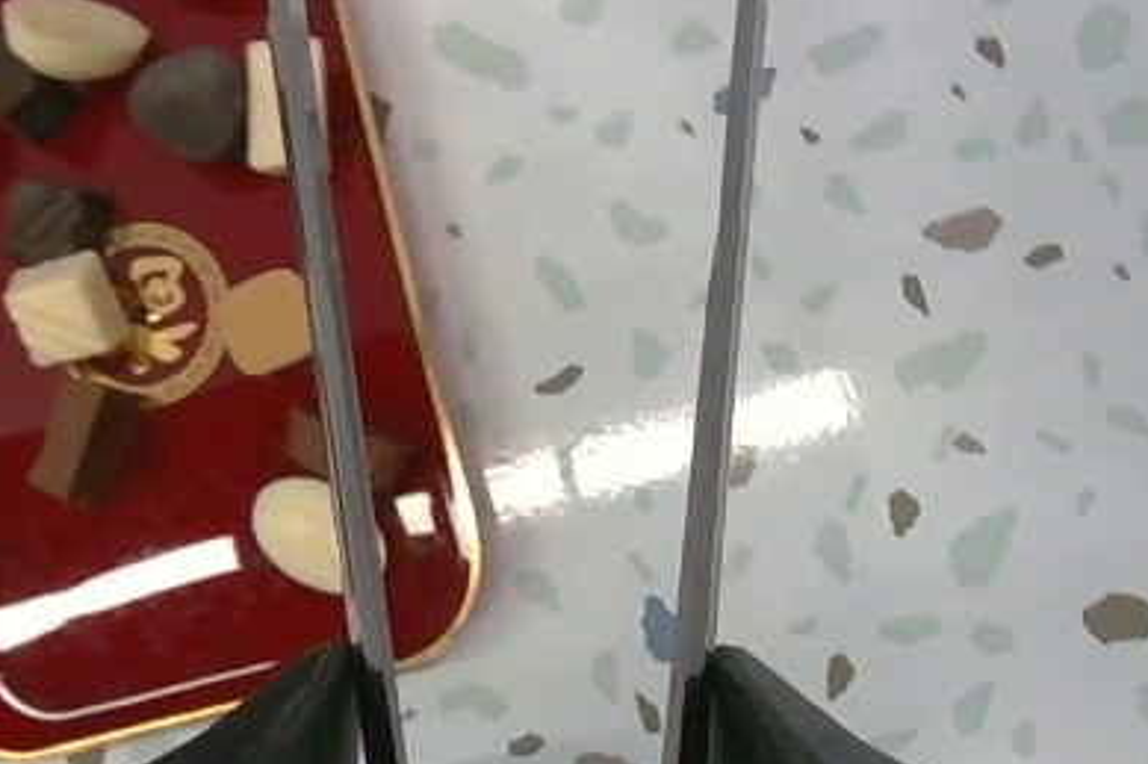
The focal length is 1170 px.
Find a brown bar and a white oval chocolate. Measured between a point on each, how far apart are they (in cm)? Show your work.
Brown bar: at (81, 464), depth ≈ 32.7 cm
White oval chocolate: at (296, 532), depth ≈ 31.9 cm
Difference in the image plane ≈ 6.6 cm
Depth difference = 32.7 - 31.9 = 0.8 cm
Straight-line distance = √(difference in the image plane² + depth difference²) = √(6.6² + 0.8²) = 6.6 cm
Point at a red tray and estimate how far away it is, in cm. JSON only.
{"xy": [119, 617], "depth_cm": 34.6}
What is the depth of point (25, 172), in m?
0.350
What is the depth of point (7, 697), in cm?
34.8
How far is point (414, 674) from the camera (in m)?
0.338
